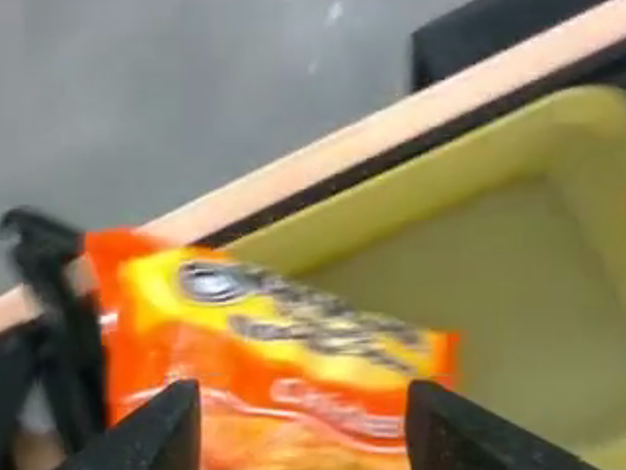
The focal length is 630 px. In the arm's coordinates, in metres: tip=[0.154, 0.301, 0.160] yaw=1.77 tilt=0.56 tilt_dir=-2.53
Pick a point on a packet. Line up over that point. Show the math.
Packet: pixel (305, 365)
Where the gripper would land: (348, 404)
Offset right in the image ≈ -0.012 m
Offset up in the image ≈ 0.012 m
Image right, in the arm's axes = (cos(yaw), sin(yaw)) = (cos(1.77), sin(1.77)) = (-0.198, 0.980)
Image up, in the arm's axes = (-sin(yaw), cos(yaw)) = (-0.980, -0.198)
Move = offset right × image right + offset up × image up = -0.012 × (-0.198, 0.980) + 0.012 × (-0.980, -0.198) = (-0.009, -0.014) m
Target = tip + move = (0.154, 0.301) + (-0.009, -0.014) = (0.145, 0.287) m
Length of the move = √((-0.009)² + (-0.014)²) = 0.017 m
Lined up to begin with (within 0.02 m)? 0.017 < 0.02, so yes
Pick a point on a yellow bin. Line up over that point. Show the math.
Yellow bin: pixel (529, 240)
Where the gripper would land: (348, 404)
Offset right in the image ≈ 0.066 m
Offset up in the image ≈ 0.065 m
Image right, in the arm's axes = (cos(yaw), sin(yaw)) = (cos(1.77), sin(1.77)) = (-0.198, 0.980)
Image up, in the arm's axes = (-sin(yaw), cos(yaw)) = (-0.980, -0.198)
Move = offset right × image right + offset up × image up = 0.066 × (-0.198, 0.980) + 0.065 × (-0.980, -0.198) = (-0.077, 0.052) m
Target = tip + move = (0.154, 0.301) + (-0.077, 0.052) = (0.077, 0.353) m
Length of the move = √((-0.077)² + 0.052²) = 0.093 m
Lined up to begin with (within 0.02 m)? 0.093 ≥ 0.02, so no
